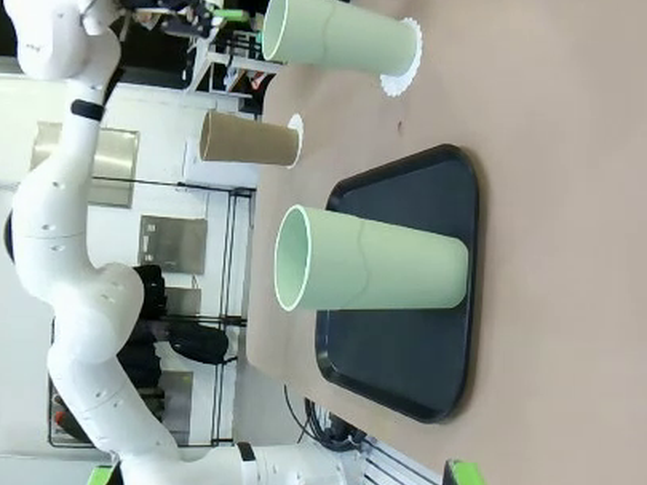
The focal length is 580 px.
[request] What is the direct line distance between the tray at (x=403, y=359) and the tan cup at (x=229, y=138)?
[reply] Somewhere around 49.5 centimeters.
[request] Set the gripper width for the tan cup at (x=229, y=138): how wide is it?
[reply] Best guess: 7.0 centimeters.
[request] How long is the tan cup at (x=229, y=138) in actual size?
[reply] I make the tan cup at (x=229, y=138) about 16.8 centimeters.
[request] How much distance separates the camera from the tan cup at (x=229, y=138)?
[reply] The camera is 90.2 centimeters from the tan cup at (x=229, y=138).
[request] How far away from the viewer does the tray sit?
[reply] Around 59.9 centimeters.
